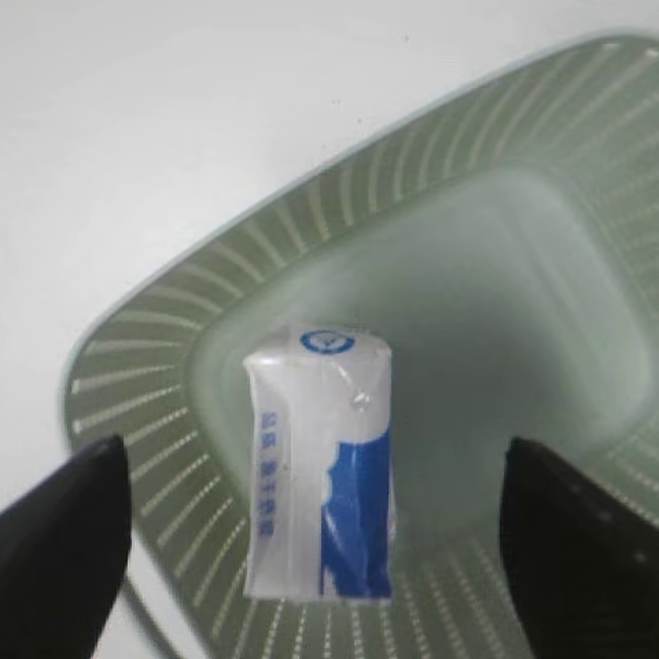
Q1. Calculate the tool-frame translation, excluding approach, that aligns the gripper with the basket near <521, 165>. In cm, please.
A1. right 8.2 cm, then up 3.3 cm

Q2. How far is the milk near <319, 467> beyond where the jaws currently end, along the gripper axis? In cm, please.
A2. 4.5 cm

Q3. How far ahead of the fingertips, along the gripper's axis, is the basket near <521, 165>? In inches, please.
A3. 6.6 in

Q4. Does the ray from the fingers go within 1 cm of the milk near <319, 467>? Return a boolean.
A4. false

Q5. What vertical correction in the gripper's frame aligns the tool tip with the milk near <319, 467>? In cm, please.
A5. down 2.5 cm

